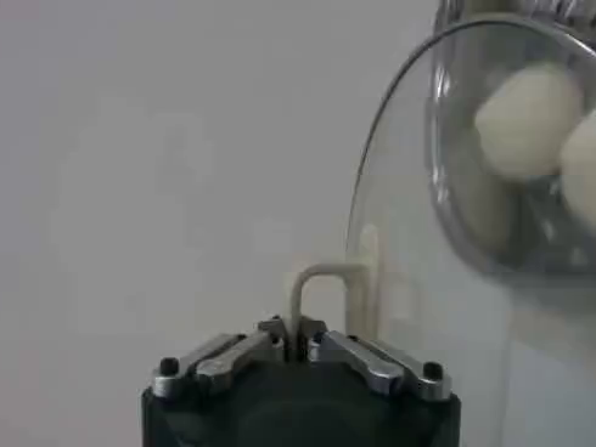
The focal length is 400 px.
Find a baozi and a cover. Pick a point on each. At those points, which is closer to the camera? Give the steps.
Baozi: at (527, 116), depth ≈ 25.2 cm
Cover: at (417, 328), depth ≈ 54.7 cm
Depths: 25.2 < 54.7
Answer: baozi
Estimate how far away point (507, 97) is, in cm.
26.6
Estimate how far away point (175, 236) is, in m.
0.547
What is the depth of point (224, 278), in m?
0.557
